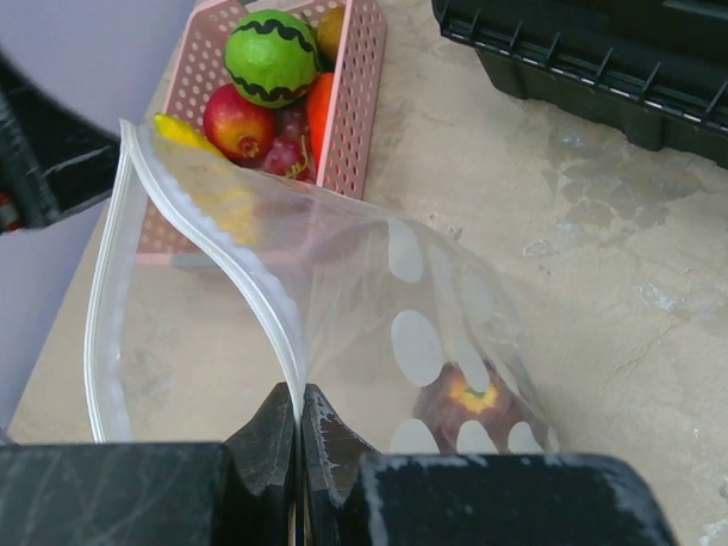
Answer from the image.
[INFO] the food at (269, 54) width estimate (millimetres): 78
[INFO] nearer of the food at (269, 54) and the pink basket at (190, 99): food
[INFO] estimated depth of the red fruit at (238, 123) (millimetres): 491
